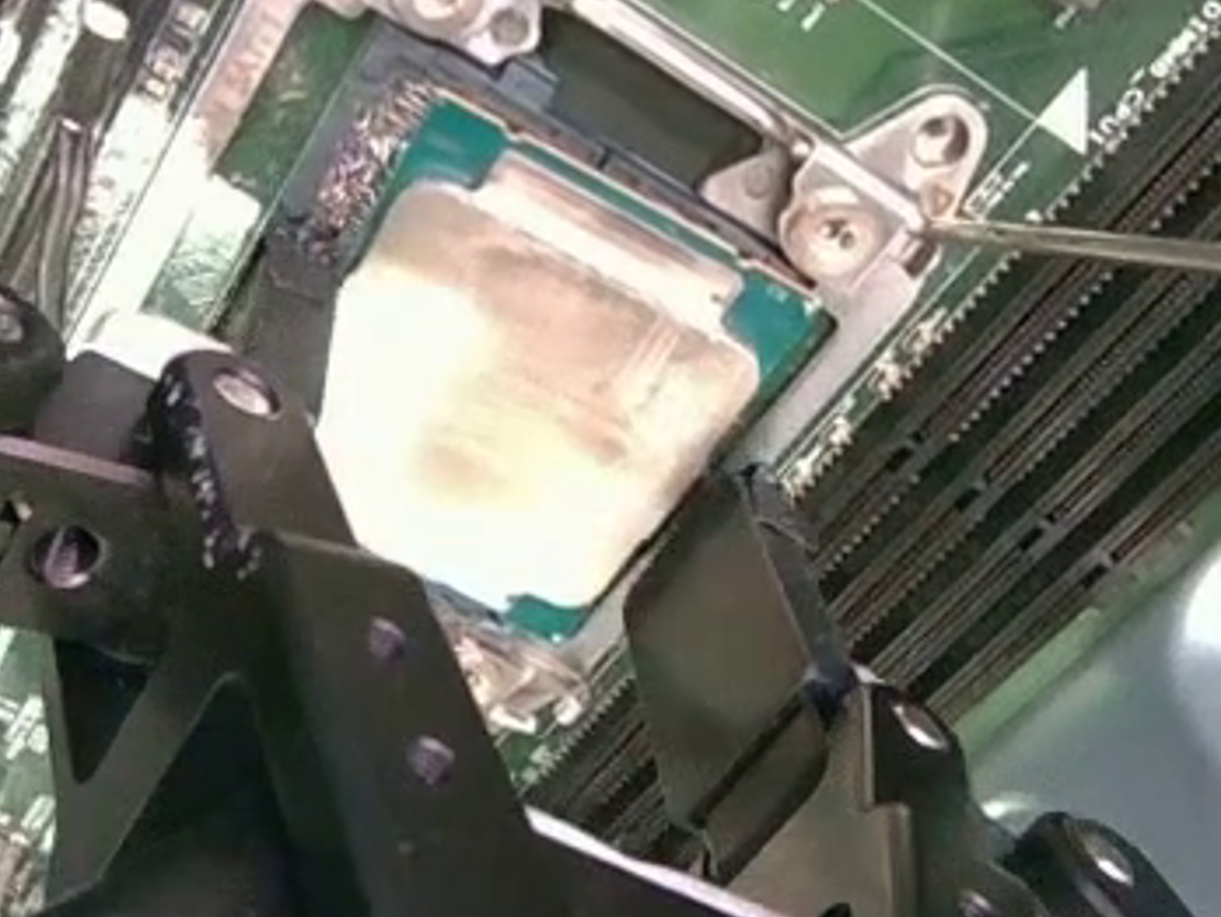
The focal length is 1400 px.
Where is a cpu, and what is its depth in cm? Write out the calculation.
Location: (533, 372)
Endpoints: (343, 283), (699, 470)
Size in pixels = √((699 − 343)² + (470 − 283)²) = 402 px
Physical size ≈ 4.5 cm
Depth = focal length × physical size ÷ size in pixels = 1400 × 4.5 ÷ 402 = 15.7 cm
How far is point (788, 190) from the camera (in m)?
0.142
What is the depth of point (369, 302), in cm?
14.4
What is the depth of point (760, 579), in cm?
13.5
